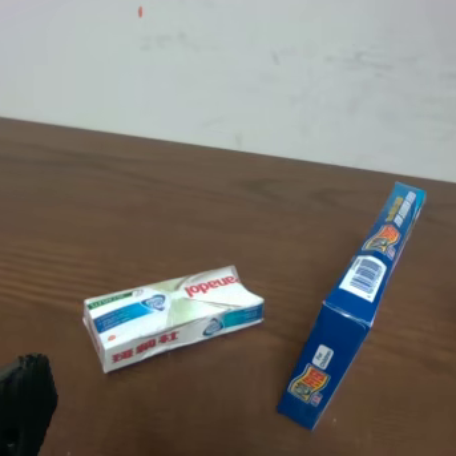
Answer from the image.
1. What is the Euclidean distance from the gripper fingertips to the blue box located at 350,305? In millimetres, please. Roughly is fine.
129 millimeters
2. What distance is the white Panadol box located at 146,319 from the robot's fingertips? In millimetres, please. Roughly is fine.
203 millimeters
